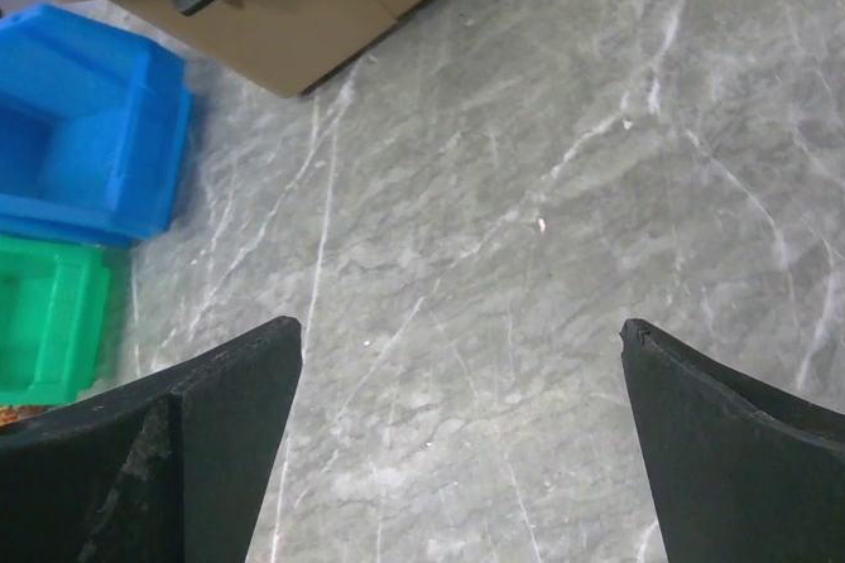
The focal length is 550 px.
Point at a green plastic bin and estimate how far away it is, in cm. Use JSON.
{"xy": [20, 290], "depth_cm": 50.8}
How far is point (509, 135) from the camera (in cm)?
32.9
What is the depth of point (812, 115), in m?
0.261
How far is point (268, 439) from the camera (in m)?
0.126
